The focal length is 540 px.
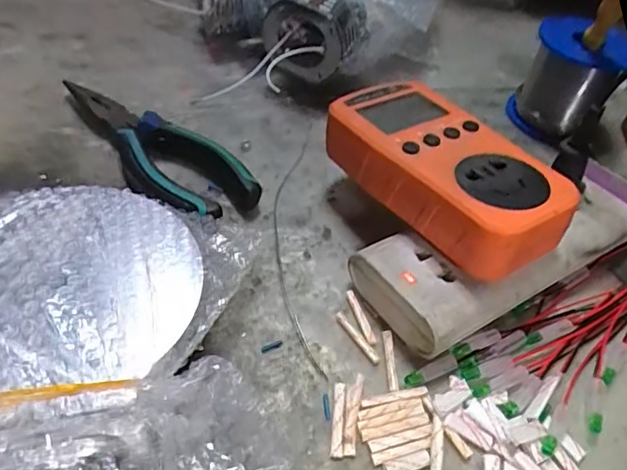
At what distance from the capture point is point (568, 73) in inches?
14.47

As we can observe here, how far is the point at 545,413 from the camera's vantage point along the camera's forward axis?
23.6 centimetres

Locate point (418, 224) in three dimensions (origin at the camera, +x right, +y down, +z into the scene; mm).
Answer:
(50, -5, 259)

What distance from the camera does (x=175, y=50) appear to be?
41.3 cm

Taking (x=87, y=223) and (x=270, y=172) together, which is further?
(x=270, y=172)

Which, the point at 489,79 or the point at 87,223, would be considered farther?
the point at 489,79

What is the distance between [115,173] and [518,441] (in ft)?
0.827

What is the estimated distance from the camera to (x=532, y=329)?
0.267 m

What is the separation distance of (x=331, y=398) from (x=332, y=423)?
0.012 m

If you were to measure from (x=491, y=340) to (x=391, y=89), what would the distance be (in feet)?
0.483

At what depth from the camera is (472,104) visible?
40.8 centimetres

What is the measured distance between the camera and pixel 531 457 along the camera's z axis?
0.733 ft

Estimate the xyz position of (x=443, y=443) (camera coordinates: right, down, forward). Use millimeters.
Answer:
(54, 86, 224)

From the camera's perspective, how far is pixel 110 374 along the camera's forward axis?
0.650 feet

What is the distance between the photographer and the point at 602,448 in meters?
0.233

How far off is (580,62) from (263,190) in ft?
0.748

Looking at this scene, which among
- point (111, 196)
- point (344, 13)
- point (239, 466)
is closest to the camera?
point (239, 466)

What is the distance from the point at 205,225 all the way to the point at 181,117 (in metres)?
0.127

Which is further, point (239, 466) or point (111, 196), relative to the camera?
point (111, 196)

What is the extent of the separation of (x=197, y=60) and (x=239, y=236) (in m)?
0.195

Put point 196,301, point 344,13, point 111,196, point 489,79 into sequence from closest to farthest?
point 196,301 → point 111,196 → point 344,13 → point 489,79

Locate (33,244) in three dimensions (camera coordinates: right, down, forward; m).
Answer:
(-0.119, 0.004, 0.229)

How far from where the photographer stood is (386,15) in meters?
0.398
